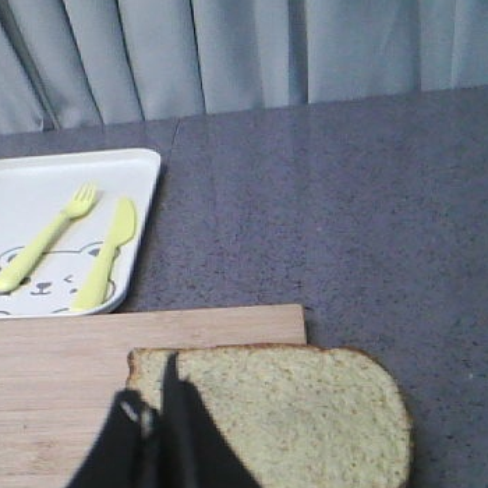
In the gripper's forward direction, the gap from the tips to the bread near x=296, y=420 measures 19.4 centimetres.
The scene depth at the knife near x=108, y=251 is 54.6 centimetres.
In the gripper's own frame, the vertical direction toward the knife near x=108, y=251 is down.
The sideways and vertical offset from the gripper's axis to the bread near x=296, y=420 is 7.1 centimetres to the right and 12.8 centimetres down.
